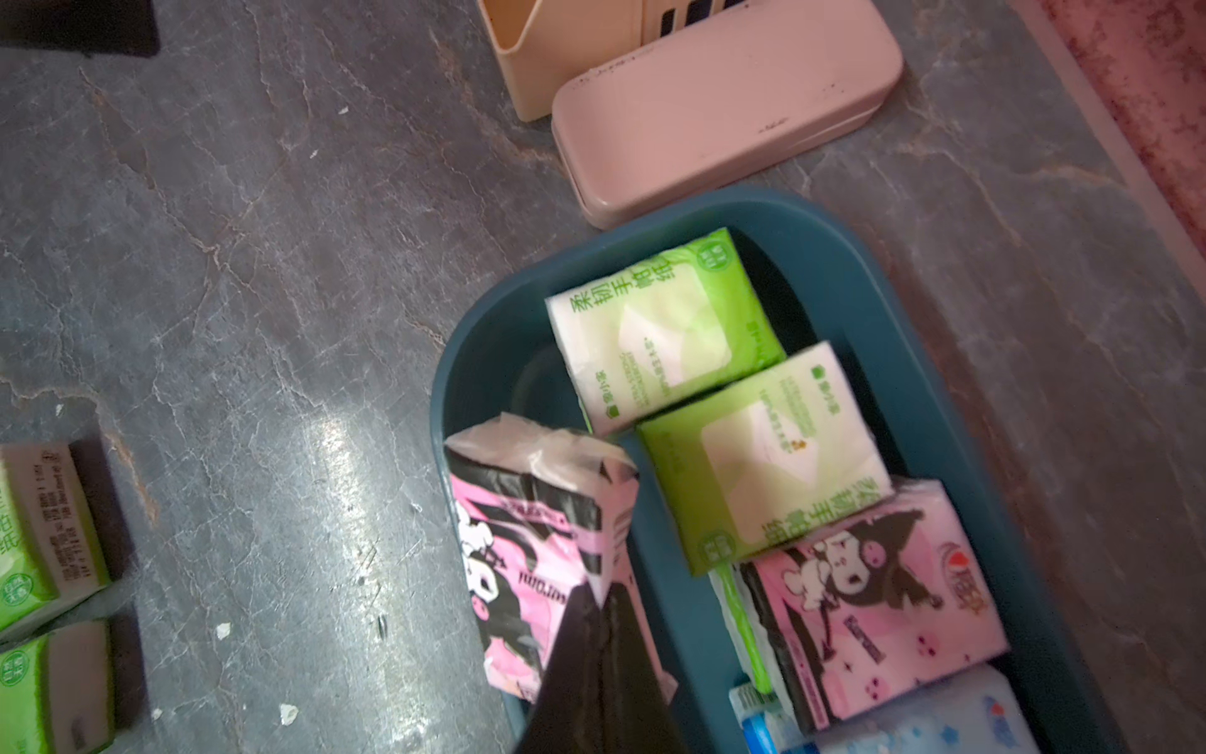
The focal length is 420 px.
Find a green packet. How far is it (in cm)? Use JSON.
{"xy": [663, 331], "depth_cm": 15.2}
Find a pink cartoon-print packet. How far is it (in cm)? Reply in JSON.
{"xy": [873, 601], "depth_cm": 13.6}
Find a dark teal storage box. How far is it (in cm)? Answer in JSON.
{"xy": [826, 296], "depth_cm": 16.5}
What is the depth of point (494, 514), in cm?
10.4
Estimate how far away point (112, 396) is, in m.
0.22
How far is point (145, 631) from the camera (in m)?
0.20
